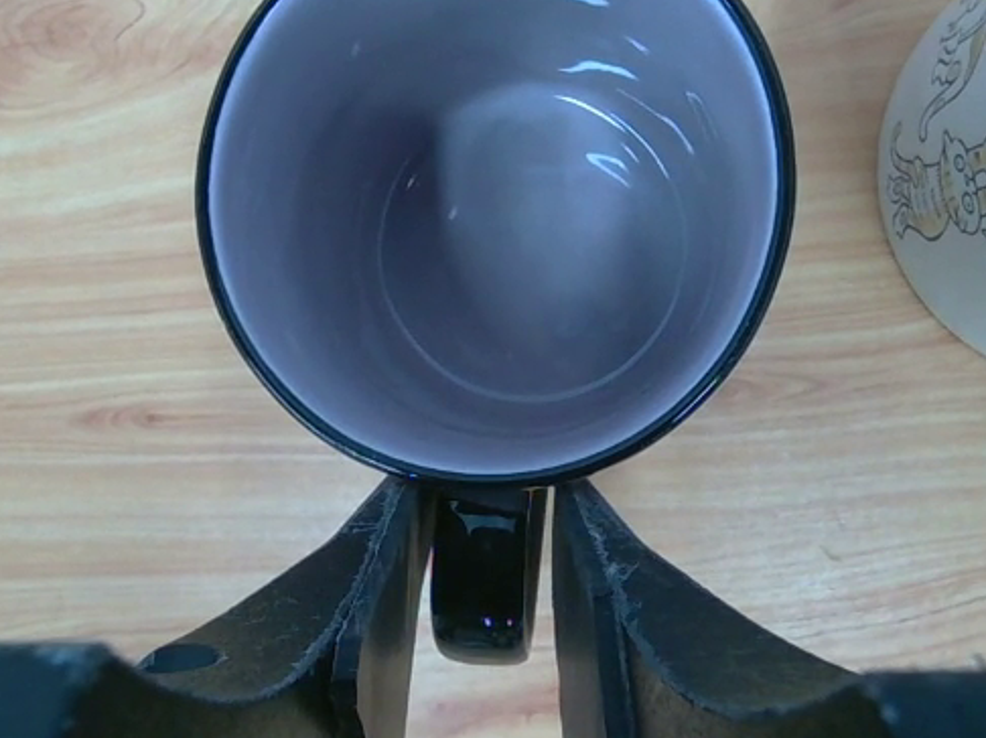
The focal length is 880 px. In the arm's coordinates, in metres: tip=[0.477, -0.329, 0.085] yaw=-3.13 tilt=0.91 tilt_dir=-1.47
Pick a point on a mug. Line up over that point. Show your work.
Mug: at (500, 181)
Going straight down, the gripper lands at: (486, 485)
Offset right in the image ≈ -0.001 m
Offset up in the image ≈ 0.058 m
Image right, in the arm's axes = (cos(yaw), sin(yaw)) = (cos(-3.13), sin(-3.13)) = (-1.000, -0.012)
Image up, in the arm's axes = (-sin(yaw), cos(yaw)) = (0.012, -1.000)
Move = offset right × image right + offset up × image up = -0.001 × (-1.000, -0.012) + 0.058 × (0.012, -1.000) = (0.002, -0.058) m
Target = tip + move = (0.477, -0.329) + (0.002, -0.058) = (0.479, -0.387) m
Distance to move = √(0.002² + (-0.058)²) = 0.058 m
Lined up before the move (within 0.02 m)? 0.058 ≥ 0.02, so no
